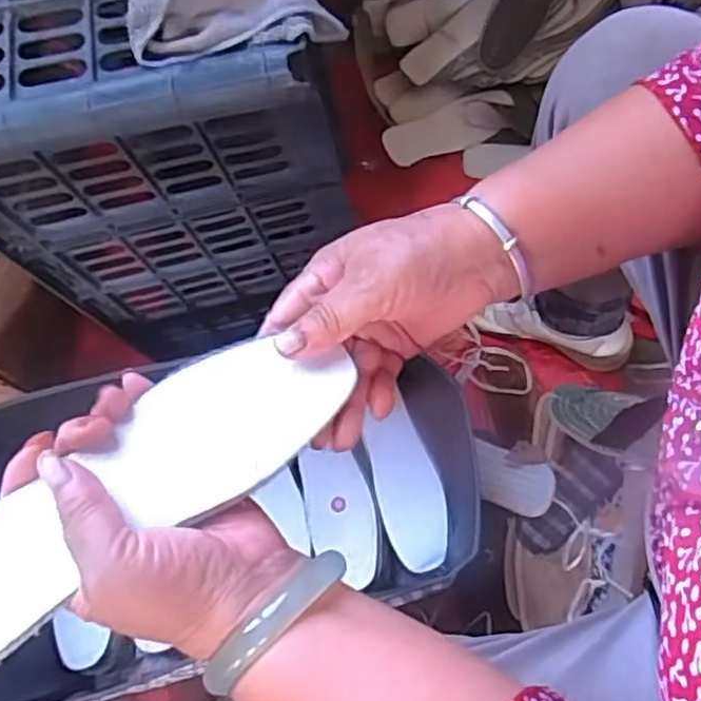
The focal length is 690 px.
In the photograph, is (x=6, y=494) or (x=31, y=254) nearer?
(x=6, y=494)

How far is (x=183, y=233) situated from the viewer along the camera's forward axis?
0.62 metres

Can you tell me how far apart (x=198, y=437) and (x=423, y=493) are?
449 mm

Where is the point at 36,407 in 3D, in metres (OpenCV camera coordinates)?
(-0.319, 0.057, 0.766)

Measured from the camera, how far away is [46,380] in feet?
2.80

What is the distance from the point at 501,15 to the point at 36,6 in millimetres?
601

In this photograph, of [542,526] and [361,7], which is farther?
[361,7]

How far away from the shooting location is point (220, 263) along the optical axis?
685 millimetres

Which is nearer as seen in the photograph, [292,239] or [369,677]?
[369,677]

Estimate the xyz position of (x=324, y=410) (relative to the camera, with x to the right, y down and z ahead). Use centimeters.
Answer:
(-1.1, 2.8, 34.1)

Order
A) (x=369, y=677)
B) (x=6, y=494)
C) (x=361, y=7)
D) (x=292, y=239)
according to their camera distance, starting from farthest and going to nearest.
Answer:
(x=361, y=7)
(x=292, y=239)
(x=6, y=494)
(x=369, y=677)

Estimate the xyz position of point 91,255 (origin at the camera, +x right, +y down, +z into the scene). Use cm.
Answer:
(-22.2, -8.4, 63.6)

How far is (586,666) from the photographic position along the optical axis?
37.4 centimetres

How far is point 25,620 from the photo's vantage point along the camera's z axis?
30.5 centimetres

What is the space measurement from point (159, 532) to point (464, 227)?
0.20 m

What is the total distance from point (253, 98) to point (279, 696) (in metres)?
0.35

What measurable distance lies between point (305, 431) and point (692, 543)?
6.95 inches

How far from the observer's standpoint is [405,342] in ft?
1.24

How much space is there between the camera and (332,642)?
0.29 meters

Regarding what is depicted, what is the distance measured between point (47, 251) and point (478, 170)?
1.846ft

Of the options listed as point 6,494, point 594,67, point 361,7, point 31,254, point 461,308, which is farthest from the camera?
point 361,7

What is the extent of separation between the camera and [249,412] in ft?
1.12

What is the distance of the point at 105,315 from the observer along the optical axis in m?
0.74
